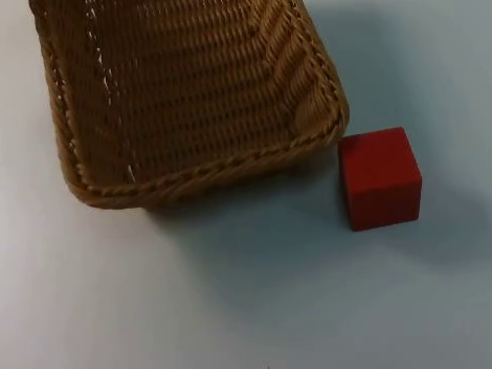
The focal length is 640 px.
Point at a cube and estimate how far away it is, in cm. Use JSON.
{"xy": [381, 180], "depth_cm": 42.9}
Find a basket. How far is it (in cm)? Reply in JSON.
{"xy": [193, 81], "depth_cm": 55.2}
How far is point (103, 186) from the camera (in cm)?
40.7
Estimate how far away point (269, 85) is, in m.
0.54
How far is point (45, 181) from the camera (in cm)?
51.6
